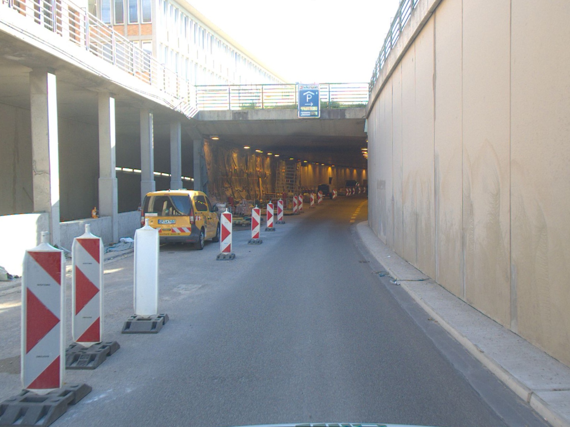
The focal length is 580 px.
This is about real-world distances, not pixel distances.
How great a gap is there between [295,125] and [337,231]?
6572mm

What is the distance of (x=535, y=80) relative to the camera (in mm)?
5824

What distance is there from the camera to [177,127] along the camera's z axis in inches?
1057

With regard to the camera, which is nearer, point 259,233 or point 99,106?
point 99,106

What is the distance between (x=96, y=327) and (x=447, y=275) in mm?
6310

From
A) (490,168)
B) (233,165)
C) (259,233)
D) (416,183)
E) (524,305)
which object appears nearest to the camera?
(524,305)

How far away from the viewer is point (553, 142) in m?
5.39

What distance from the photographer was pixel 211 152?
33059 millimetres

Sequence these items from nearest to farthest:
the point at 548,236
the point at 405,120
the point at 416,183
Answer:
the point at 548,236
the point at 416,183
the point at 405,120

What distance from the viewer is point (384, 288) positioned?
1057 cm

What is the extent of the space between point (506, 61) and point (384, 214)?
13.1 meters

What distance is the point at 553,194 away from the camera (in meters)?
5.43

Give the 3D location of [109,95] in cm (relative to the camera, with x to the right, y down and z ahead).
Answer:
(-559, -358, 1862)

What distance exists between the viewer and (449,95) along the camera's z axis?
934cm

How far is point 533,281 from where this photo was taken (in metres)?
5.99

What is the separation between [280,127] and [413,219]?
56.7 feet

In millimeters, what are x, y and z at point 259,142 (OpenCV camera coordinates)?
(-1605, -4375, 36982)

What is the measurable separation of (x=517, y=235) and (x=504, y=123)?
1304 mm

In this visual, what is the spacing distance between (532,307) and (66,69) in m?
13.2

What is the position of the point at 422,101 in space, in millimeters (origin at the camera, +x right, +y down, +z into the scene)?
(2818, -2194, 11666)

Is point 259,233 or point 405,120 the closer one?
point 405,120

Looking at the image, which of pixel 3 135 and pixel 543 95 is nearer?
pixel 543 95

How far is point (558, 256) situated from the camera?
17.7ft
